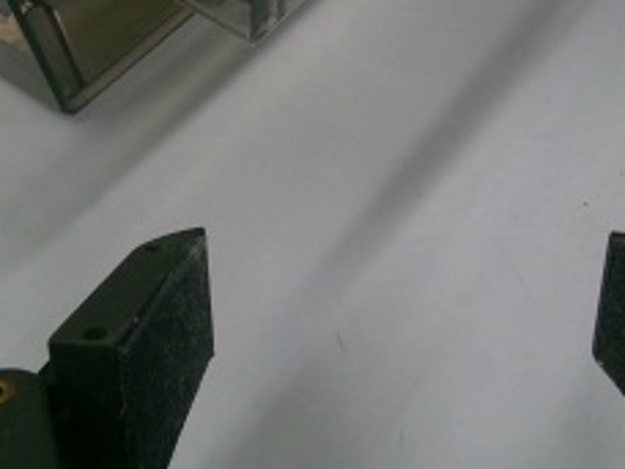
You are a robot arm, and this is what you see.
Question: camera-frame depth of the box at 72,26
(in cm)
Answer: 16.1 cm

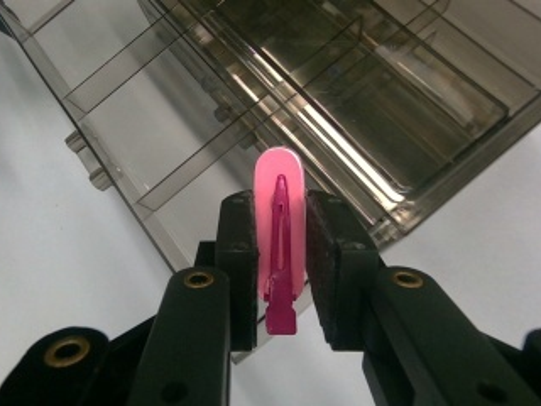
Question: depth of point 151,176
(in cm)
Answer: 25.6 cm

